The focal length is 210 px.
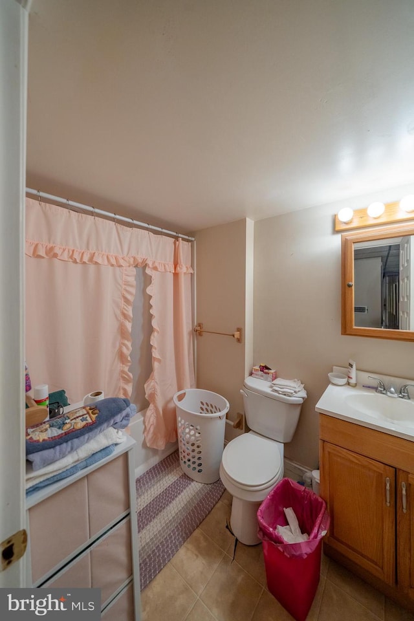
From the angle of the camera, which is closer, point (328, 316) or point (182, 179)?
point (182, 179)

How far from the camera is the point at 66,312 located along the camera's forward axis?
1.39 m

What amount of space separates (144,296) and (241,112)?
147cm

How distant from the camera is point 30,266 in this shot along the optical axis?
125cm

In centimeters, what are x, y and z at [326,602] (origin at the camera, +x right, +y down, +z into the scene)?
(59, 144, 104)

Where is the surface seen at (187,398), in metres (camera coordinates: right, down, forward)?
(-0.19, 0.84, 2.00)

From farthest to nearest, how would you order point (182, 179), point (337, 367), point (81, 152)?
point (337, 367) → point (182, 179) → point (81, 152)

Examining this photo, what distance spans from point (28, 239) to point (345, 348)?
2142mm

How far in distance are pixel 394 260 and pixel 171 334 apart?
1.75 meters

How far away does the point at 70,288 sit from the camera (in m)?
1.41

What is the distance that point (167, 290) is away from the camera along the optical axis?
1970 mm

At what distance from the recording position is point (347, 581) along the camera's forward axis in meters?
1.12

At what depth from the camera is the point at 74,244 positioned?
4.59 feet

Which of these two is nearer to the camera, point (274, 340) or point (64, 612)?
point (64, 612)

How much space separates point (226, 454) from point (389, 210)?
1.89 m

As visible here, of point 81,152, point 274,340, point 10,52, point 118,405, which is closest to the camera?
point 10,52

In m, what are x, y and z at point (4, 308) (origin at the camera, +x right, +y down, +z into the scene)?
(-0.40, 0.00, 0.42)

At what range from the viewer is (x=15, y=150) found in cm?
43

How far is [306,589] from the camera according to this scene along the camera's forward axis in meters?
0.96

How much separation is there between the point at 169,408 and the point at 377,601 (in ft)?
5.20

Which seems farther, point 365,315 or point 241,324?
point 241,324

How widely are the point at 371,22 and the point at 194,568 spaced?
232 cm

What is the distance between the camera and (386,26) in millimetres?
551
